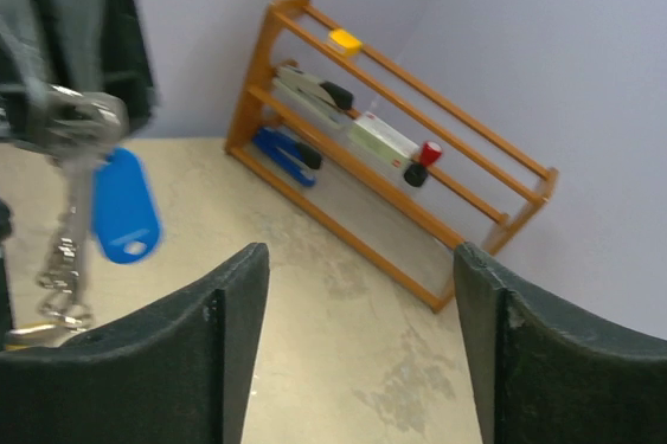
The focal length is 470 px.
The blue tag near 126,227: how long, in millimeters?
About 36 millimeters.

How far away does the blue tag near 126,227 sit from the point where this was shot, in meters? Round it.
About 0.16 meters.

